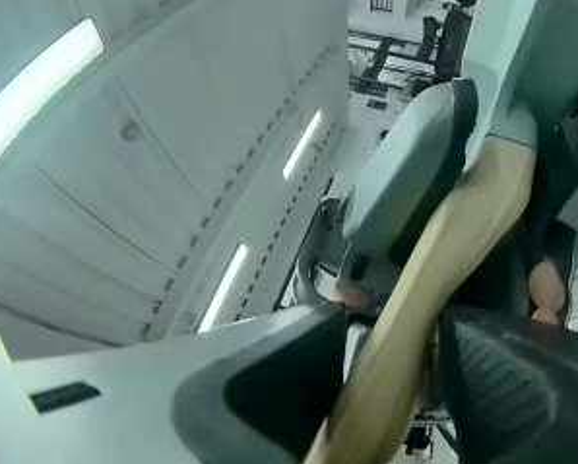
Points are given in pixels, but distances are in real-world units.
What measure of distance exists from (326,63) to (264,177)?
190.2 cm

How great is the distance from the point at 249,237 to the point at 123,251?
1797 mm

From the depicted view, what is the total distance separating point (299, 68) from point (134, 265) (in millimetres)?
3006

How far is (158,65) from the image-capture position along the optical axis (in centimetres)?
194.8

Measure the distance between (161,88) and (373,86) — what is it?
3.095 meters

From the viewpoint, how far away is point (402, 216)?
0.331 ft

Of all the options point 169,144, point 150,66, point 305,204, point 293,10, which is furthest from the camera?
point 305,204

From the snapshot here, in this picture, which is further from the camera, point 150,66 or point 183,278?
point 183,278

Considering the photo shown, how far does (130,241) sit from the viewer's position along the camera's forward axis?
2.405 meters

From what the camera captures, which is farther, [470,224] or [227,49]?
[227,49]

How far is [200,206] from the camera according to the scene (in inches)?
120.64

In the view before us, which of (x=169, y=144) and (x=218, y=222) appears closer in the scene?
(x=169, y=144)

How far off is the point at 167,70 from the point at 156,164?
0.717 metres

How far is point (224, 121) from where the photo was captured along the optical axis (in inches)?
113.05

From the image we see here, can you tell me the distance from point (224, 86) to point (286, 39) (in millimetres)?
1130

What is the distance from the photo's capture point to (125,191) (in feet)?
7.179

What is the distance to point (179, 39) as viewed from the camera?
1983 millimetres

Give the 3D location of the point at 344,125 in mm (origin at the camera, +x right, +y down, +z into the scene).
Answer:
(793, -1627, 4262)

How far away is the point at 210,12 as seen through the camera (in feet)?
6.794

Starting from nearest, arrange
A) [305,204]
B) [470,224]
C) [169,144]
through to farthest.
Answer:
[470,224] → [169,144] → [305,204]

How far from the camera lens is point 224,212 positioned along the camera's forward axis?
3289 mm

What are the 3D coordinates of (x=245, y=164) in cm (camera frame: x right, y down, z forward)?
(-53.3, -78.0, 351.9)

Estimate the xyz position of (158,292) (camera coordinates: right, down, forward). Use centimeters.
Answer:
(-122.7, 57.4, 287.2)
